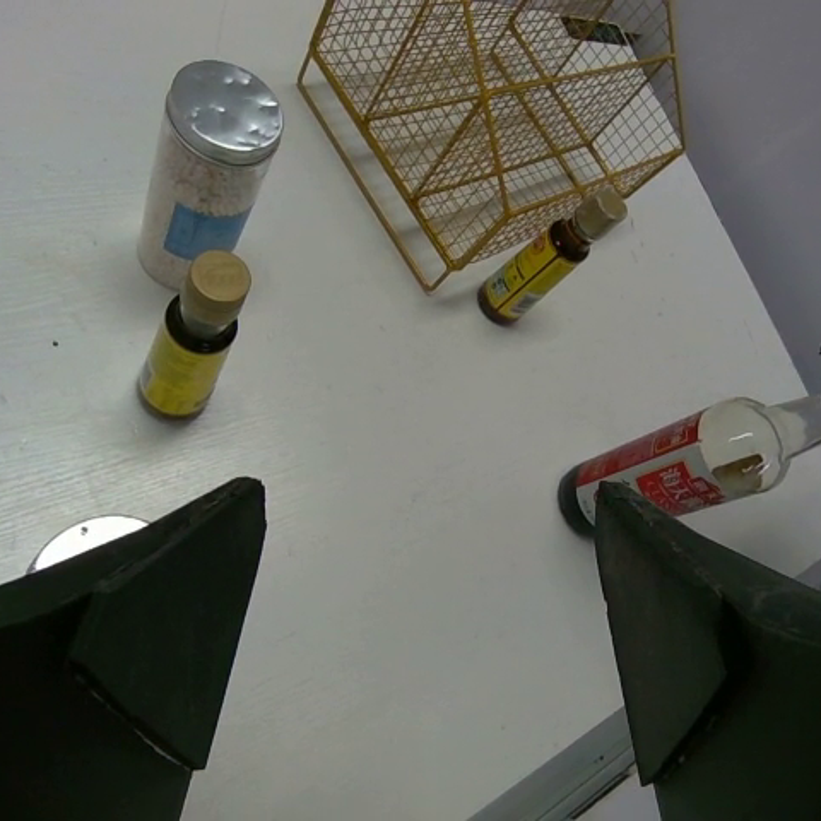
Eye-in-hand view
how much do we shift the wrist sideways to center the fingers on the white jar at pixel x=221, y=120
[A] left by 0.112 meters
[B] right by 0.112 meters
[A] left by 0.112 meters

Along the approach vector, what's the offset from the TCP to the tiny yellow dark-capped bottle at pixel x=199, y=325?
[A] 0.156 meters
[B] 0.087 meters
[A] 0.156 meters

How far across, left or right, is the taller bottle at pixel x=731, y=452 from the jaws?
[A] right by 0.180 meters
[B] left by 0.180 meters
[A] right by 0.180 meters

